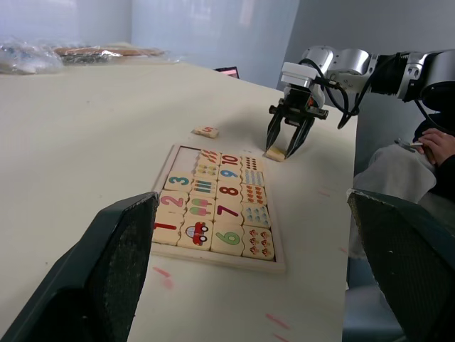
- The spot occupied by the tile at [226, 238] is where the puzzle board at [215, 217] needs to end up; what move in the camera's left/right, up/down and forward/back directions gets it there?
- 10 mm right, 15 mm down, 21 mm back
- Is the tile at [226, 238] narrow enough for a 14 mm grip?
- No
